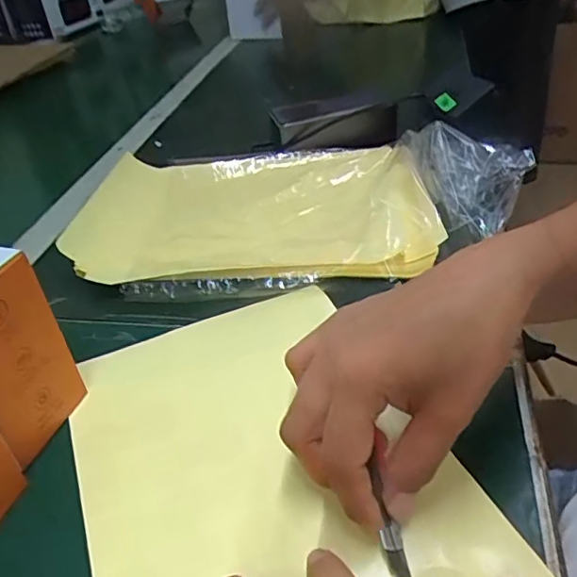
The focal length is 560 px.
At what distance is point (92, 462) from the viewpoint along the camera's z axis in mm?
325

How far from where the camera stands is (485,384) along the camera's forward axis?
25.3 centimetres

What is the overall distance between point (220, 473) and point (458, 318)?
15.8 centimetres

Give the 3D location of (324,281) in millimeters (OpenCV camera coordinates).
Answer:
(27, -5, 427)

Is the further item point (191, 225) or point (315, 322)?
point (191, 225)

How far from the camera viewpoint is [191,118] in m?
0.83

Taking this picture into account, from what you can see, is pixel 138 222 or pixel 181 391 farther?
pixel 138 222

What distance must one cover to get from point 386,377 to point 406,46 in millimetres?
975

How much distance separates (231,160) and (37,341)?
0.31 meters

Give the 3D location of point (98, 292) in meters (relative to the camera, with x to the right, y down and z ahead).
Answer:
(-0.146, 0.003, 0.434)

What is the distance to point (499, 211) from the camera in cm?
42.5

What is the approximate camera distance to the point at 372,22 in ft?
3.54

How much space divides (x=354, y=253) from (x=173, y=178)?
24.4 centimetres

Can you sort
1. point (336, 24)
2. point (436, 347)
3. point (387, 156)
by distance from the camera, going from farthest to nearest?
point (336, 24)
point (387, 156)
point (436, 347)

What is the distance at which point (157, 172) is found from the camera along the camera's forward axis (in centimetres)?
58.0

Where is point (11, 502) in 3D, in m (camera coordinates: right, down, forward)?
(-0.150, 0.117, 0.307)

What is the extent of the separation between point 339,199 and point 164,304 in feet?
0.62

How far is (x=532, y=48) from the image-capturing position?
3.317 ft

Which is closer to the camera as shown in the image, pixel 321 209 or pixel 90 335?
pixel 90 335

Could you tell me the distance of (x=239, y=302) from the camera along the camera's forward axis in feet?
1.38

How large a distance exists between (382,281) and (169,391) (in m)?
0.17

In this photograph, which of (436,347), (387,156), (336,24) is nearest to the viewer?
(436,347)

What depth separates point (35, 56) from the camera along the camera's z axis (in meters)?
1.01
